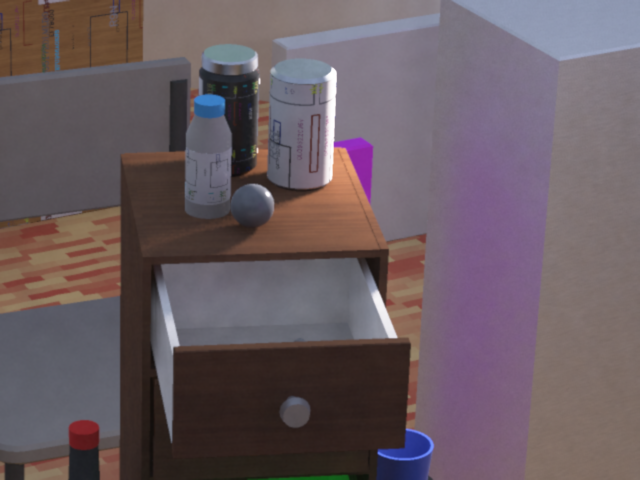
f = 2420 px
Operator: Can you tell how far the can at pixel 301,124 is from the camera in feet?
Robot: about 8.0ft
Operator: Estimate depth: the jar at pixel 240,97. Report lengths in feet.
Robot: about 8.0ft
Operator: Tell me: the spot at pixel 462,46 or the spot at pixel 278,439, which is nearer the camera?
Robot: the spot at pixel 278,439
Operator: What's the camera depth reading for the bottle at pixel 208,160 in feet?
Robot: about 7.8ft
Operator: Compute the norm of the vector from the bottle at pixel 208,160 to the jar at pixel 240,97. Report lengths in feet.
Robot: about 0.4ft
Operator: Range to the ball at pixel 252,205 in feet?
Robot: about 7.7ft
